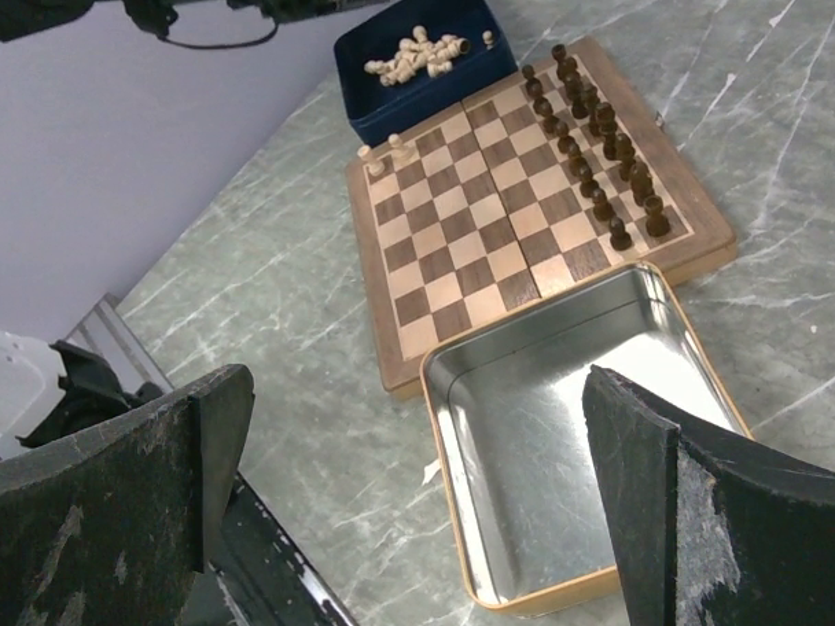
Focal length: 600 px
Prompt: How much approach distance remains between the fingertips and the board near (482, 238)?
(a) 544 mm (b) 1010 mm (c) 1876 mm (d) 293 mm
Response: (d)

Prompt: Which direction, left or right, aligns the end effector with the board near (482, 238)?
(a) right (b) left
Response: (a)

